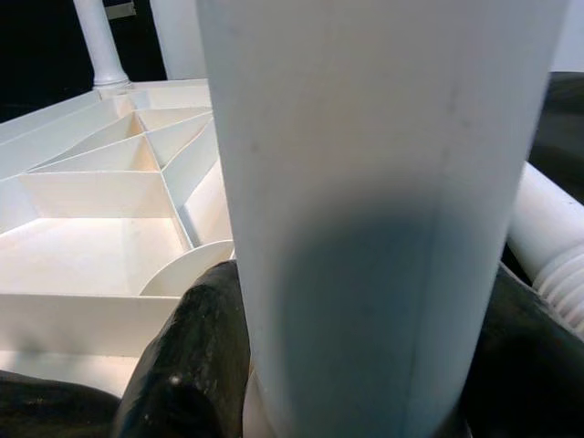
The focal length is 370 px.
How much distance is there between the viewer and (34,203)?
0.256 meters

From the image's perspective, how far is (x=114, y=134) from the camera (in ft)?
1.221

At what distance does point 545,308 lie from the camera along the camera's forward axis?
6.0 cm

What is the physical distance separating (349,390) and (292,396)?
10 mm

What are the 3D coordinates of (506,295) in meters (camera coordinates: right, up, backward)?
(0.035, -0.013, -0.061)

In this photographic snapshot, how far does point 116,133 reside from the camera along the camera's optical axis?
1.234 feet

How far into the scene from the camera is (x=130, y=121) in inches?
16.03

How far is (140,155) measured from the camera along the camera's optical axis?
12.50 inches

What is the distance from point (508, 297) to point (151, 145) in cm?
32.2

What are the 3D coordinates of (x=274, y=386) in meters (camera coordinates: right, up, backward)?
(-0.003, -0.028, -0.061)

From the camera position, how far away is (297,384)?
0.189ft

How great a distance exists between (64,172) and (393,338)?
0.900 feet

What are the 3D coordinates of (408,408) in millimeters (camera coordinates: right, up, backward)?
(17, -30, -56)

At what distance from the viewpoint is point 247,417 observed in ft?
0.221

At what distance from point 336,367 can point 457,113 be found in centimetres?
3.9

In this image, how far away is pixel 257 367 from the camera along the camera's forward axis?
0.062 meters
